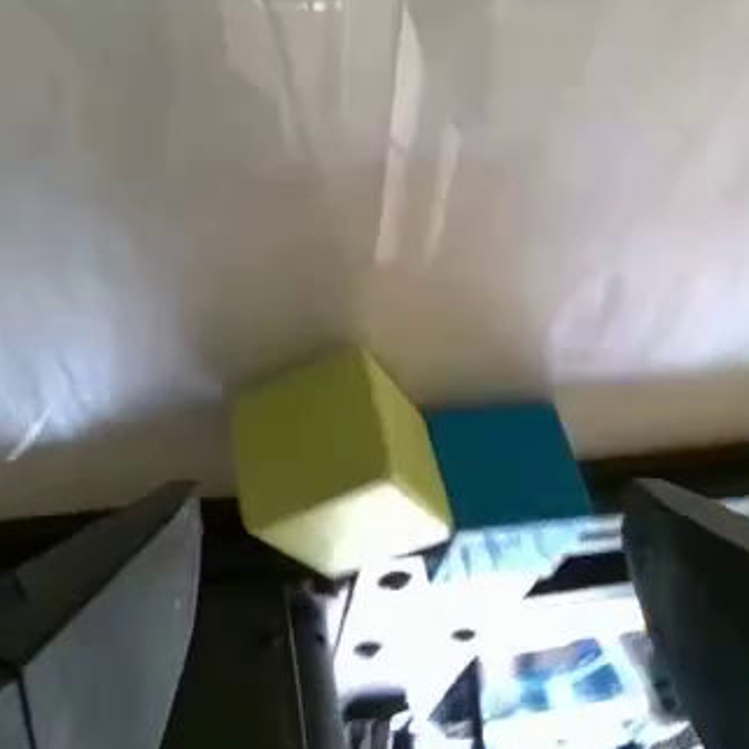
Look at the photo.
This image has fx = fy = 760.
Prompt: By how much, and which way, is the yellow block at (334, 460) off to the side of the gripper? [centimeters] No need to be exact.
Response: 1 cm to the left.

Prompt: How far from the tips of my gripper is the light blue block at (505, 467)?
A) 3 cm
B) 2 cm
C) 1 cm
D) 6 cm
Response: D

